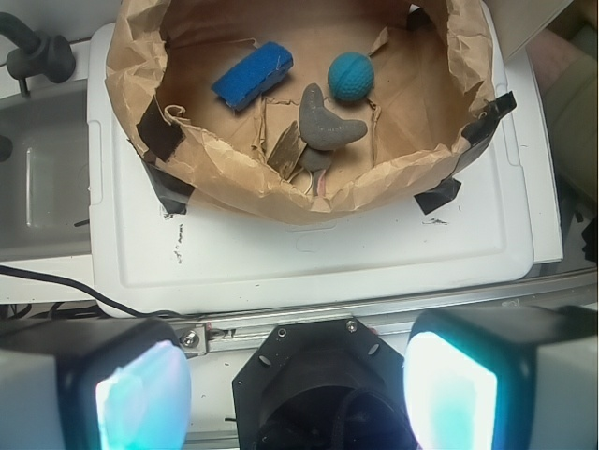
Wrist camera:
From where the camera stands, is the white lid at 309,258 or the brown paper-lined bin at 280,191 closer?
The brown paper-lined bin.
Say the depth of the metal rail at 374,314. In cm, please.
Approx. 27.4 centimetres.
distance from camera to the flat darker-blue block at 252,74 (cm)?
Approx. 26.3 centimetres.
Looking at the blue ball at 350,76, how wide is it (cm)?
Approx. 3.9 centimetres.
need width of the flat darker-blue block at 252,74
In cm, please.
Approx. 3.4 centimetres.
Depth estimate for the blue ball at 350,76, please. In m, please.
Approx. 0.253 metres.
